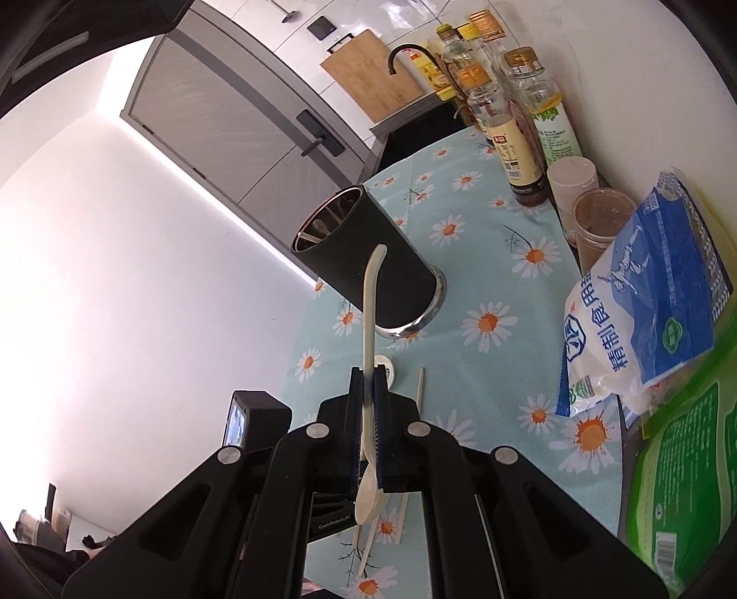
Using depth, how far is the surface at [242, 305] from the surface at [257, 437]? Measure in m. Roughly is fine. 1.54m
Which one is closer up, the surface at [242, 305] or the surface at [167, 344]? The surface at [167, 344]
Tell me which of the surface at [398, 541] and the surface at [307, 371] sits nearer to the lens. The surface at [398, 541]
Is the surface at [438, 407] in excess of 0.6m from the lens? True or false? False
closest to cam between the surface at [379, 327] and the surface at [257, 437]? The surface at [257, 437]
